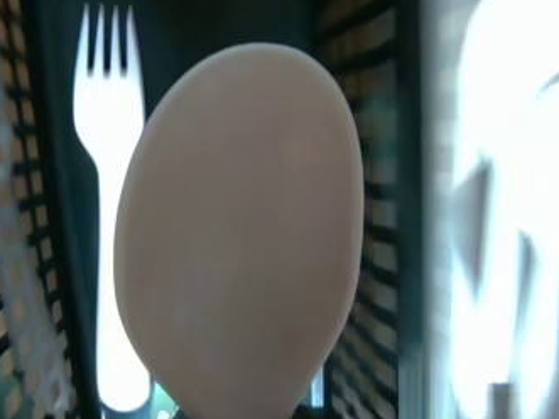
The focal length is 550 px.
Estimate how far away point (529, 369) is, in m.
0.242
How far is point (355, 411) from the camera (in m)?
0.197
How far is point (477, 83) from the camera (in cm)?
20.5
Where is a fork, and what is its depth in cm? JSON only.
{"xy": [110, 108], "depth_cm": 20.6}
